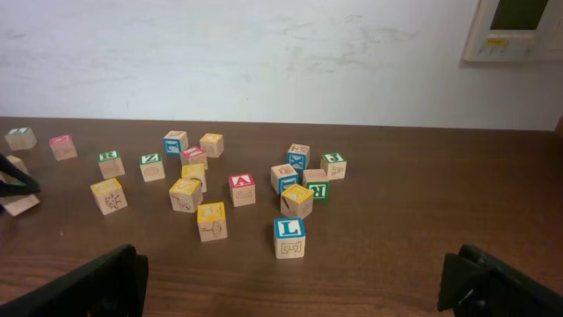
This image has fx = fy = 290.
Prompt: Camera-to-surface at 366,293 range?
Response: 27.1 cm.

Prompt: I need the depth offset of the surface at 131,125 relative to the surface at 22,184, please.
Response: 25.9 cm.

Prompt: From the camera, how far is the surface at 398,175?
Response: 45.2 cm.

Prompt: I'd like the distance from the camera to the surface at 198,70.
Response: 57.8 cm.

